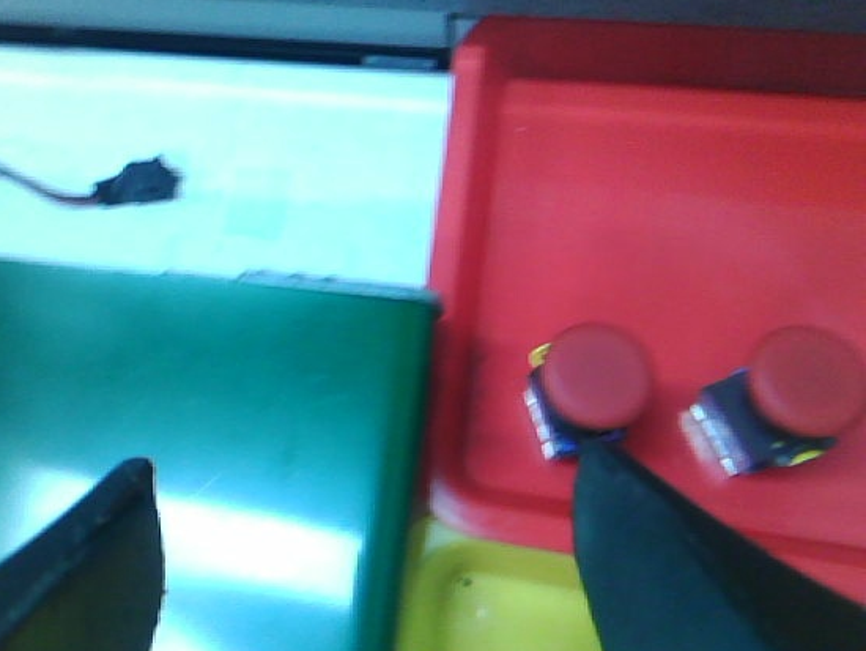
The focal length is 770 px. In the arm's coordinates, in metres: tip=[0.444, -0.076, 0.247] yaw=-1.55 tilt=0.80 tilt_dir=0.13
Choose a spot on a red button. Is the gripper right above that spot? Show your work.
Red button: pixel (594, 371)
Where the gripper would land: (436, 603)
Error right in the image: about 0.061 m
Error up in the image: about 0.069 m
Image right, in the arm's axes = (cos(yaw), sin(yaw)) = (cos(-1.55), sin(-1.55)) = (0.021, -1.000)
Image up, in the arm's axes = (-sin(yaw), cos(yaw)) = (1.000, 0.021)
Move = error right * image right + error up * image up = 0.061 * (0.021, -1.000) + 0.069 * (1.000, 0.021) = (0.070, -0.060) m
Target = tip + move = (0.444, -0.076) + (0.070, -0.060) = (0.514, -0.136) m
Distance to move = sqrt(0.070^2 + (-0.060)^2) = 0.092 m
Lined up (within 0.02 m)? 0.092 >= 0.02, so no
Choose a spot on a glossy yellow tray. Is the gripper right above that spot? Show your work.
Glossy yellow tray: pixel (496, 621)
Where the gripper would land: (436, 603)
Error right in the image: about 0.024 m
Error up in the image: about -0.006 m
Image right, in the arm's axes = (cos(yaw), sin(yaw)) = (cos(-1.55), sin(-1.55)) = (0.021, -1.000)
Image up, in the arm's axes = (-sin(yaw), cos(yaw)) = (1.000, 0.021)
Move = error right * image right + error up * image up = 0.024 * (0.021, -1.000) + (-0.006) * (1.000, 0.021) = (-0.005, -0.024) m
Target = tip + move = (0.444, -0.076) + (-0.005, -0.024) = (0.439, -0.100) m
Distance to move = sqrt((-0.005)^2 + (-0.024)^2) = 0.025 m
Lined up (within 0.02 m)? 0.025 >= 0.02, so no
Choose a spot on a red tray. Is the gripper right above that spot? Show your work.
Red tray: pixel (657, 182)
Where the gripper would land: (436, 603)
Error right in the image: about 0.116 m
Error up in the image: about 0.185 m
Image right, in the arm's axes = (cos(yaw), sin(yaw)) = (cos(-1.55), sin(-1.55)) = (0.021, -1.000)
Image up, in the arm's axes = (-sin(yaw), cos(yaw)) = (1.000, 0.021)
Move = error right * image right + error up * image up = 0.116 * (0.021, -1.000) + 0.185 * (1.000, 0.021) = (0.187, -0.112) m
Target = tip + move = (0.444, -0.076) + (0.187, -0.112) = (0.631, -0.188) m
Distance to move = sqrt(0.187^2 + (-0.112)^2) = 0.218 m
Lined up (within 0.02 m)? 0.218 >= 0.02, so no
